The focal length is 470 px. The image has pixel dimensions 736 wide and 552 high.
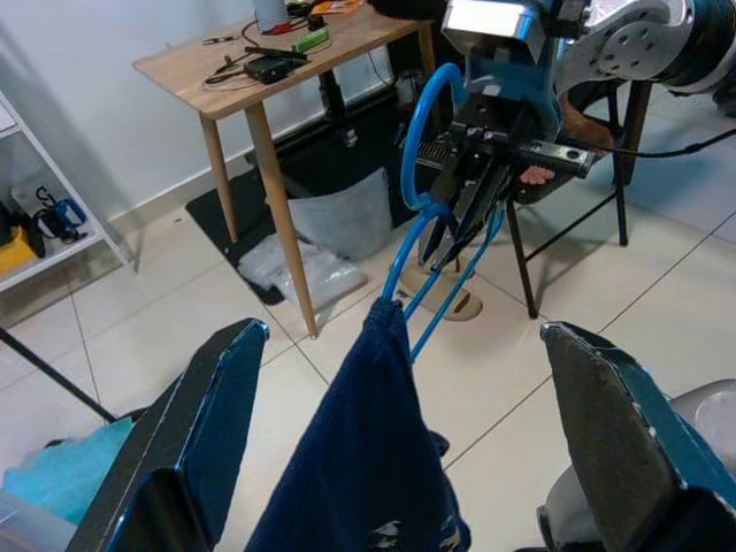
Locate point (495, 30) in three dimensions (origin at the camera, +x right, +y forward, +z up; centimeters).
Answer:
(6.1, 22.9, 12.0)

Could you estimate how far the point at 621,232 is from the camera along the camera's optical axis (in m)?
1.384

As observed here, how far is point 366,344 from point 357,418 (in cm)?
2.5

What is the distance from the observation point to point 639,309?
1218 millimetres

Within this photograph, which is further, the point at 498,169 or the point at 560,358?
the point at 498,169

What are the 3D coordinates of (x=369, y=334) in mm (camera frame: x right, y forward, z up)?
(-1, 135, -17)

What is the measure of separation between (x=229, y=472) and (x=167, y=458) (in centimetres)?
1.8

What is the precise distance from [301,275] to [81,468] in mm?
673

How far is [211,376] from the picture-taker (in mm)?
82

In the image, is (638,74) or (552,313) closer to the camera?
(638,74)

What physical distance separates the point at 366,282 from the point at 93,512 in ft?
4.723

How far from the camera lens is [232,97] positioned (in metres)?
1.017

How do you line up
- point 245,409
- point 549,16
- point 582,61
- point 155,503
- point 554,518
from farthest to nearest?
point 554,518 → point 582,61 → point 549,16 → point 245,409 → point 155,503

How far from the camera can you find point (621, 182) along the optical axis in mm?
1335

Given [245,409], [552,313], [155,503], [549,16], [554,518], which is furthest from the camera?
[552,313]

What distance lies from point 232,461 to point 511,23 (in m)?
0.228

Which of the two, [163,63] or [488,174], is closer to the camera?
[488,174]

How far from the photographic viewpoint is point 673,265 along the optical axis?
129.9cm

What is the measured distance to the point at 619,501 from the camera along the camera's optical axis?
0.251ft

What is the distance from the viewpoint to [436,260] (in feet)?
0.888

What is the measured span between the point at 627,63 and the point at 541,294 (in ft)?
3.491

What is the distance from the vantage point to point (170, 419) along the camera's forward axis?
0.075m

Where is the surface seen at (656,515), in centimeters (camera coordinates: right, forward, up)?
(4.2, 6.8, -3.5)
